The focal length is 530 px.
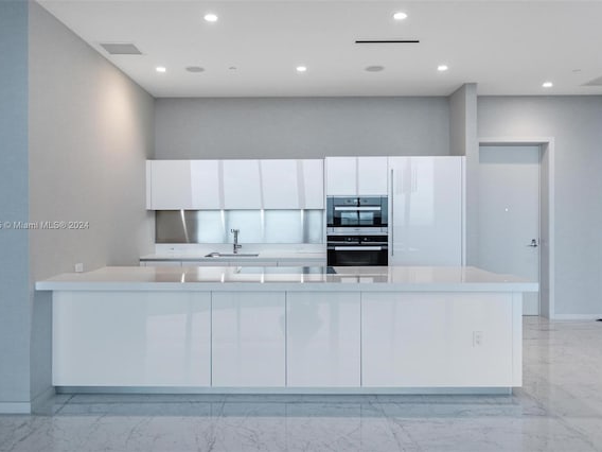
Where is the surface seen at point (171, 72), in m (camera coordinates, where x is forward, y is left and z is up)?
(5.20, 1.29, 1.52)

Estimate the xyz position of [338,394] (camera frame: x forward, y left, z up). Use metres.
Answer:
(3.68, -0.26, -1.17)

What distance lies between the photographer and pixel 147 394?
3.69m

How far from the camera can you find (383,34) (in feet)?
13.6

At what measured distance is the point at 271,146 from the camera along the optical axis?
6331 millimetres

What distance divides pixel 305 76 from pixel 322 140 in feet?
3.64

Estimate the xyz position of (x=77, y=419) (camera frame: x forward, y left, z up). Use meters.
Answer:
(3.29, 1.40, -1.21)

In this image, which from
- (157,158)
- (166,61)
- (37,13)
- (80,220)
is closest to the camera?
(37,13)

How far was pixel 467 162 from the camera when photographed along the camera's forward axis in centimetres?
566

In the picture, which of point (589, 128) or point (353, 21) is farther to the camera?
point (589, 128)

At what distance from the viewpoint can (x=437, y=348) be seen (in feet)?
11.7

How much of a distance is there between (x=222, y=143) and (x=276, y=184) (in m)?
0.93

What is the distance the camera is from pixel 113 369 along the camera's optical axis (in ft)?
11.9

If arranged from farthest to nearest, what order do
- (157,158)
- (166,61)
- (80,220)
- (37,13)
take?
(157,158) → (166,61) → (80,220) → (37,13)

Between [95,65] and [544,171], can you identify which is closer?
[95,65]

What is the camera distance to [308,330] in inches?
141

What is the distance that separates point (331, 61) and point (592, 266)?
416 cm

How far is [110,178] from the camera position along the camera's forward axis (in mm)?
4789

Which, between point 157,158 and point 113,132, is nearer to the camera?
point 113,132

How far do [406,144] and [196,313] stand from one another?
3725 mm

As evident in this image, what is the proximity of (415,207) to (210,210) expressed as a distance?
241cm

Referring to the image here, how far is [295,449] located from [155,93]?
4550 millimetres

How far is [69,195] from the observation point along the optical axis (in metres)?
3.91
